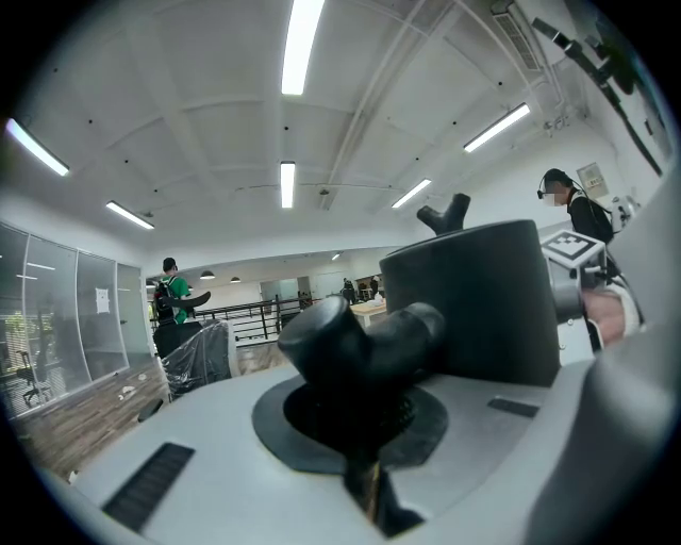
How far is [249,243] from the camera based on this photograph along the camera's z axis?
12.318ft

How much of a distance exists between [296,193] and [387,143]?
2.37 m

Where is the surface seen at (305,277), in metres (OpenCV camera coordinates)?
(-1.316, 0.140, 5.688)

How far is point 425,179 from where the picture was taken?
2.67 meters

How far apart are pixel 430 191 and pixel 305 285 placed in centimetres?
495.3

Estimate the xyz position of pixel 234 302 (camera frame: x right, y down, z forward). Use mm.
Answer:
(-3871, 1058, 5099)

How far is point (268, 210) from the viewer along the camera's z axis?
397.5 centimetres

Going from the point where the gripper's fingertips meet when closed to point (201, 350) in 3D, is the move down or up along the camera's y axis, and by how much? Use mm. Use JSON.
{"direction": "down", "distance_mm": 441}

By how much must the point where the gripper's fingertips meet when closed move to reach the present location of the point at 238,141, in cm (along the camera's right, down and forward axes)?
(-177.0, -231.1, 187.7)

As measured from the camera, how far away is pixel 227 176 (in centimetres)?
265.3

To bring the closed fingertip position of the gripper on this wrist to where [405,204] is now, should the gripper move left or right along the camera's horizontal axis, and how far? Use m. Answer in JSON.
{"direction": "right", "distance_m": 1.930}

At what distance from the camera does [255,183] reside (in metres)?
3.10

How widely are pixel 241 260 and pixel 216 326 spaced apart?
10.852 feet

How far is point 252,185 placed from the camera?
314.0 centimetres

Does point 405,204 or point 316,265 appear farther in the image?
point 316,265

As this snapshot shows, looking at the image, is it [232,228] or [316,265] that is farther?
[316,265]

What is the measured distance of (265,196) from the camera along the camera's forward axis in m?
3.57

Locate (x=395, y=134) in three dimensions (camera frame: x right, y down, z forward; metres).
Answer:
(0.922, -2.432, 2.221)

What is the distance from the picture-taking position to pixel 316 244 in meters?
4.29

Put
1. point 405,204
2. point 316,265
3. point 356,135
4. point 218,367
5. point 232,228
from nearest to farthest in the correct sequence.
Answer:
1. point 218,367
2. point 356,135
3. point 232,228
4. point 405,204
5. point 316,265

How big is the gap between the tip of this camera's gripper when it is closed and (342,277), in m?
5.97

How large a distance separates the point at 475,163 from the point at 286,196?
419.5 centimetres

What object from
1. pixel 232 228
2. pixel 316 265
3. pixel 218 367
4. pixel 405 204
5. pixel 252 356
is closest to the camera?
pixel 218 367

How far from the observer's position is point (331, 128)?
2.12 m

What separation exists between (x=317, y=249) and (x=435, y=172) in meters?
3.57

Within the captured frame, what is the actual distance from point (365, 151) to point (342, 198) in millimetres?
1636

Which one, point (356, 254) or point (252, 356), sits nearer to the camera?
point (252, 356)
